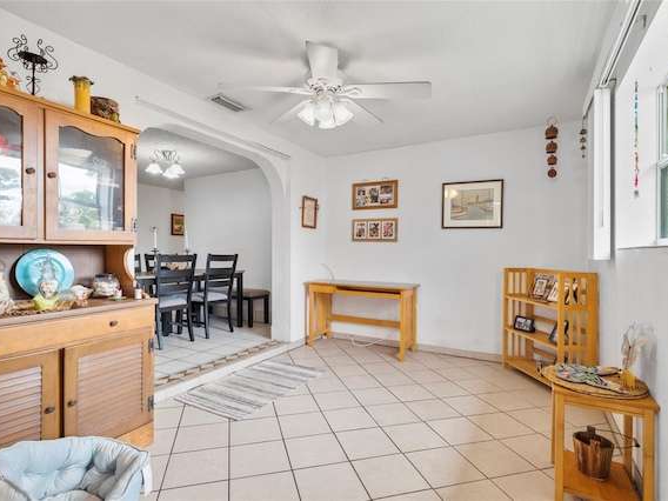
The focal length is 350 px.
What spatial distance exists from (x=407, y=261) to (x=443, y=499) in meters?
2.70

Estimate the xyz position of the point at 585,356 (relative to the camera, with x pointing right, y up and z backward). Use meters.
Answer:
(2.00, -0.85, -2.79)

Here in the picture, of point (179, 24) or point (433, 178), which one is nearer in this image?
point (179, 24)

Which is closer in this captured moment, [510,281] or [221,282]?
[510,281]

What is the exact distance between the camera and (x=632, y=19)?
1.44m

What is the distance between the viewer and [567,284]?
2.87 m

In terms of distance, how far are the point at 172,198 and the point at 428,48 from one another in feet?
19.2

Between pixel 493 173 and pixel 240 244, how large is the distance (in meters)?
3.71

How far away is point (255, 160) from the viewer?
371 cm

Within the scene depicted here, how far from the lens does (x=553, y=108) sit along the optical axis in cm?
296

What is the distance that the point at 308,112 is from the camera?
2255mm

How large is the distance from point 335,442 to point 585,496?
1201mm

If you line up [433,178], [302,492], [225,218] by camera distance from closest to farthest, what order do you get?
[302,492], [433,178], [225,218]

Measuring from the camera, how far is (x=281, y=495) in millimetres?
1598

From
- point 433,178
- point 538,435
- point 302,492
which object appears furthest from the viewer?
point 433,178

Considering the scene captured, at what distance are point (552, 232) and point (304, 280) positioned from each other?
2.64m

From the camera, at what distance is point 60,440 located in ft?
4.76

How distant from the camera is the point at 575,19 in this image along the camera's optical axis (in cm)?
181

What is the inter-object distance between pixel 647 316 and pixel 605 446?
2.01 ft

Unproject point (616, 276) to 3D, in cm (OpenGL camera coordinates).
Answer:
(167, -16, -208)

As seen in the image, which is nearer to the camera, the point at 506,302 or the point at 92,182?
the point at 92,182

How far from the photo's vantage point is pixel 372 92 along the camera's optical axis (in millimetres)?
2072

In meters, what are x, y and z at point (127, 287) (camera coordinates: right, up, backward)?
(-1.20, -0.21, -1.99)
